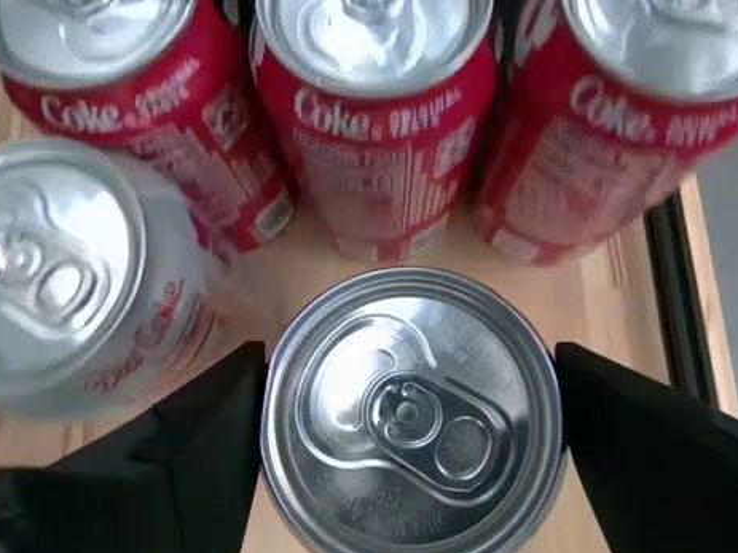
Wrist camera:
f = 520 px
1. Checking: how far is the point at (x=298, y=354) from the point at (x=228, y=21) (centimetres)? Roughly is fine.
roughly 9 cm
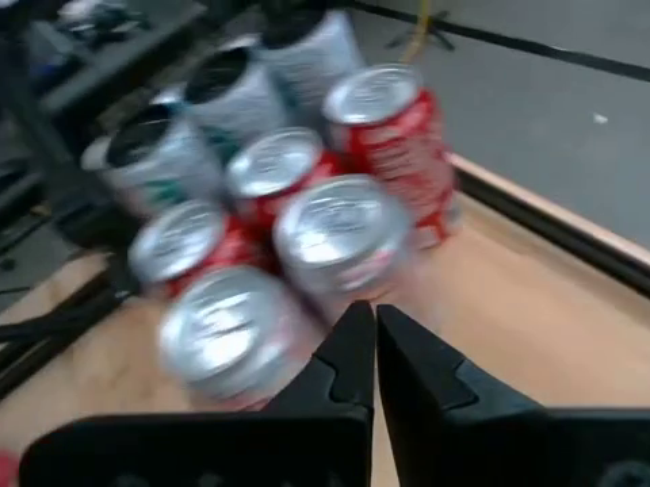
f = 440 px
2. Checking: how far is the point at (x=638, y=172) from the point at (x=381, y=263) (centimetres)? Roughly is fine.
roughly 156 cm
